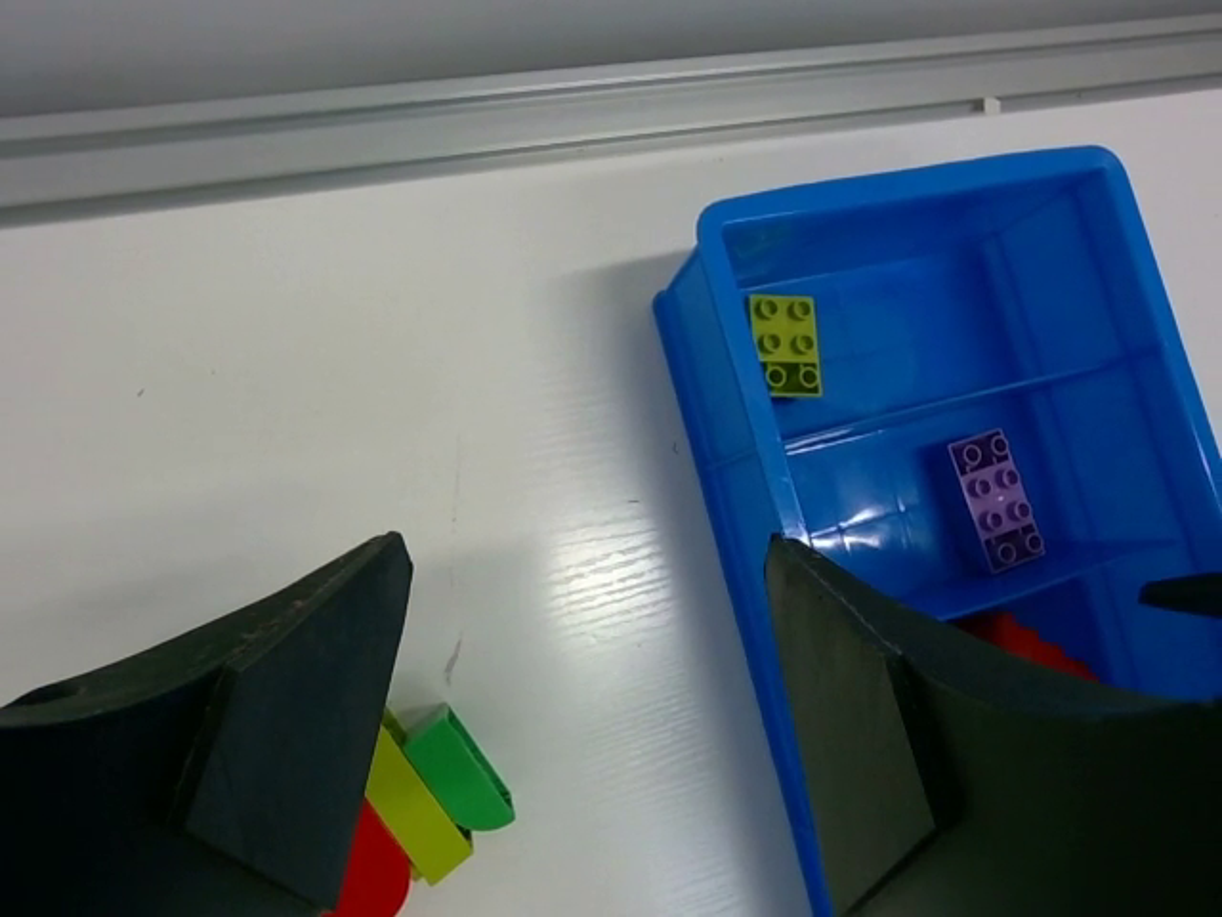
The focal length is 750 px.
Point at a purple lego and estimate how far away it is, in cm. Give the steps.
Location: (990, 482)
Opposite edges: (973, 437), (1017, 561)
Size in pixels = √((1017 − 973)² + (561 − 437)²) = 132 px
True size ≈ 6.1 cm
Distance = focal length × true size / size in pixels = 750 × 6.1 / 132 = 34.7 cm
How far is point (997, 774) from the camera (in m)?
0.061
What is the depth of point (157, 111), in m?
0.322
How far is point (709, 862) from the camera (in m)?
0.323
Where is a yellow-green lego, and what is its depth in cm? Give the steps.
Location: (783, 319)
Opposite edges: (780, 296), (790, 396)
Size in pixels = √((790 − 780)² + (396 − 296)²) = 100 px
True size ≈ 4.6 cm
Distance = focal length × true size / size in pixels = 750 × 4.6 / 100 = 34.5 cm
